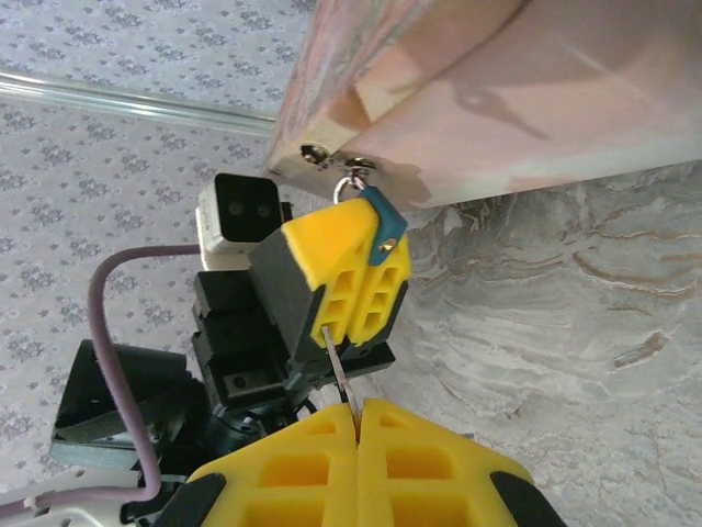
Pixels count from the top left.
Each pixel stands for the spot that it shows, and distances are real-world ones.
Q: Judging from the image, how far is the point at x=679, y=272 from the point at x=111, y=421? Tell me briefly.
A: Somewhere around 26 cm.
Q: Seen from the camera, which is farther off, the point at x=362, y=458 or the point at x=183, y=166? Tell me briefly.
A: It's the point at x=183, y=166.
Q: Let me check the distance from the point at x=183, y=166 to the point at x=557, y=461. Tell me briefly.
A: That's roughly 84 cm.
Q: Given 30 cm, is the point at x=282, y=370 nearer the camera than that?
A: yes
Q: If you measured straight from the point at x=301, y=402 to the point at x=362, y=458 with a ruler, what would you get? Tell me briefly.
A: About 17 cm apart.
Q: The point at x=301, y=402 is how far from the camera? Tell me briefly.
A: Looks like 23 cm.
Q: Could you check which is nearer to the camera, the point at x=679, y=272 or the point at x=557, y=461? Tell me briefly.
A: Pretty sure it's the point at x=679, y=272.
